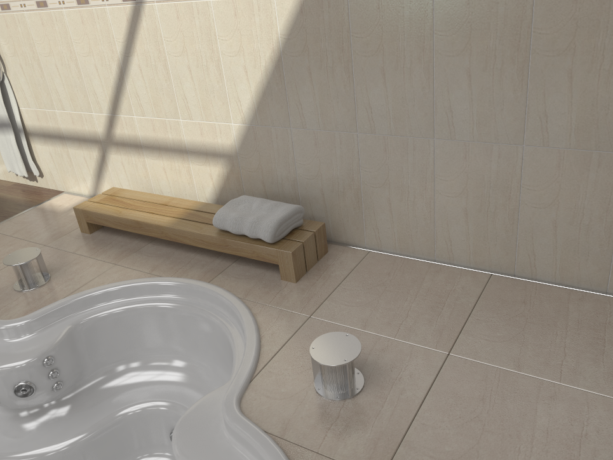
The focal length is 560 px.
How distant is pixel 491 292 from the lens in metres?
1.99

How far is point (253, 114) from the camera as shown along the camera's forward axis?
236 cm

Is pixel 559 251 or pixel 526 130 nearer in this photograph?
pixel 526 130

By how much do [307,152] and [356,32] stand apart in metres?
0.53

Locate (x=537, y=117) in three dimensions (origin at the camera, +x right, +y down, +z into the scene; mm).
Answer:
(730, -354, 1777)

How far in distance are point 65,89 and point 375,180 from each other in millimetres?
1773

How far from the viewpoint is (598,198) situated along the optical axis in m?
1.79

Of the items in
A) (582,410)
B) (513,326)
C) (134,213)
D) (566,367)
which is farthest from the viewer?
(134,213)

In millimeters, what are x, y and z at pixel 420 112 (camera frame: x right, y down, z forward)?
(401, -411, 1973)

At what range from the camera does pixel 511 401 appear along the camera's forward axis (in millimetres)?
1537

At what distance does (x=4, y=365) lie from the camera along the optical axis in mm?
2014

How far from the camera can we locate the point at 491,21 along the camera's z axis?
172cm

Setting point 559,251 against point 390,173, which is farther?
point 390,173

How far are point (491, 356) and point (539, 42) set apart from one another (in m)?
0.95

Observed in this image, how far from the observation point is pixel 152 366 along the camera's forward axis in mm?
2372

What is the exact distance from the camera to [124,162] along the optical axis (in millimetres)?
2950

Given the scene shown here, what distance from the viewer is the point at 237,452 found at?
5.07ft

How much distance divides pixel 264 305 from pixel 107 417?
787 millimetres

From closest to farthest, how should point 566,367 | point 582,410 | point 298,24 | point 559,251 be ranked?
point 582,410 < point 566,367 < point 559,251 < point 298,24

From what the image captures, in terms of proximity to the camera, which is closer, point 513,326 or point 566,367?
point 566,367

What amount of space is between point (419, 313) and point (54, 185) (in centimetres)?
247

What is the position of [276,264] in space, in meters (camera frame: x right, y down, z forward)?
(-0.13, 0.14, 2.33)

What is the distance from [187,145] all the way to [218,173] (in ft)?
0.65
